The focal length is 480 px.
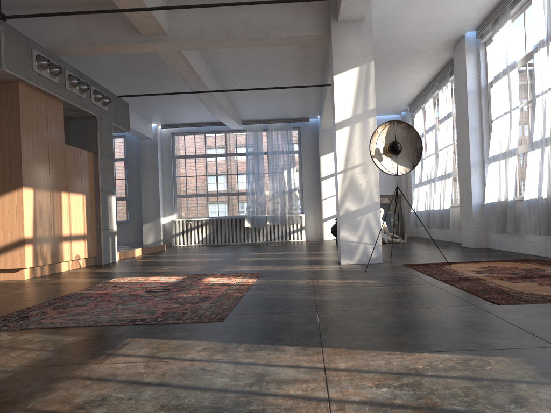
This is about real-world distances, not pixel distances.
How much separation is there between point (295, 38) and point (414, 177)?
8.56 metres

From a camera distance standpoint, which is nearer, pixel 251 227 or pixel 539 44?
pixel 539 44

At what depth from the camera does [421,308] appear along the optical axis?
3309 mm

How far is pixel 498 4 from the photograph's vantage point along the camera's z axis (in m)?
7.61

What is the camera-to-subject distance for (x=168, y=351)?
2.44 m

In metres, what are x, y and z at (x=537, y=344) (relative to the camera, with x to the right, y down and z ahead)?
(1.16, 0.61, 2.29)

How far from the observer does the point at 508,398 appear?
64.8 inches

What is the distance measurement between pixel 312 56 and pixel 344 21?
9.61 feet

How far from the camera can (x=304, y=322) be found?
9.89 feet

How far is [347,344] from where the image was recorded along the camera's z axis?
96.1 inches

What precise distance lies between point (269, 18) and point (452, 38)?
13.0 ft

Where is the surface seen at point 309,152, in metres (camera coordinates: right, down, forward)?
(0.46, -2.13, 15.72)

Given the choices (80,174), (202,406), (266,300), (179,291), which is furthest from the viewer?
(80,174)

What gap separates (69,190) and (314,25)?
4673mm

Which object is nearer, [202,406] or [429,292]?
[202,406]

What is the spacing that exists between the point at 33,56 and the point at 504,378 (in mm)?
7172

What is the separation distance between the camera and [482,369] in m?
1.96

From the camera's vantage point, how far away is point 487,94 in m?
8.74

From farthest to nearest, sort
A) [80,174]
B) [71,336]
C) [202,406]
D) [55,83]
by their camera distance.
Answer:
[80,174], [55,83], [71,336], [202,406]

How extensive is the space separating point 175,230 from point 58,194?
8.41 meters

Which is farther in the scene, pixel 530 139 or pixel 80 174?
pixel 80 174

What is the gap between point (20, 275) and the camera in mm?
6526

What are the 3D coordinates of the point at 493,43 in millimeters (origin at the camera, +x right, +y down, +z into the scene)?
(3360, -2961, 8120)
